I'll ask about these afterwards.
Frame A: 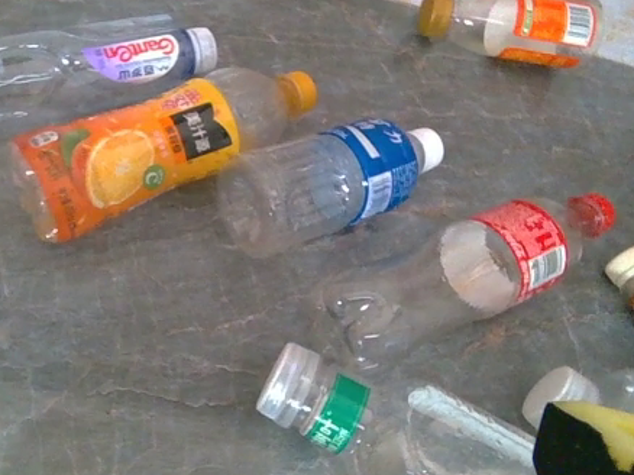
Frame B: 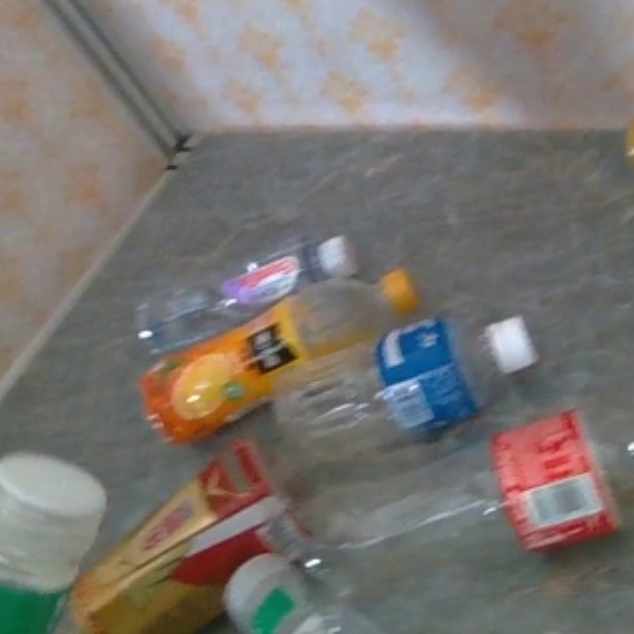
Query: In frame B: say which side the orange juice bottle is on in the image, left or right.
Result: left
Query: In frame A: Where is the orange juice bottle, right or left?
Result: left
